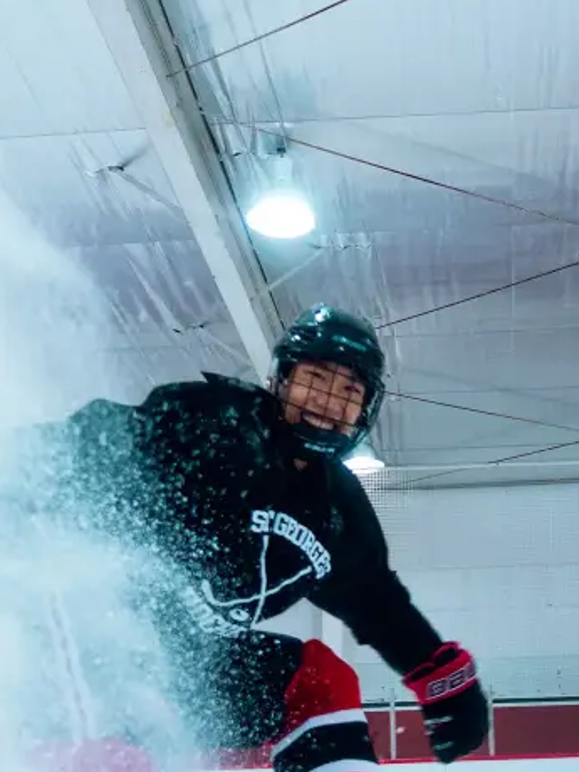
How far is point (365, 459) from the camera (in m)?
8.922
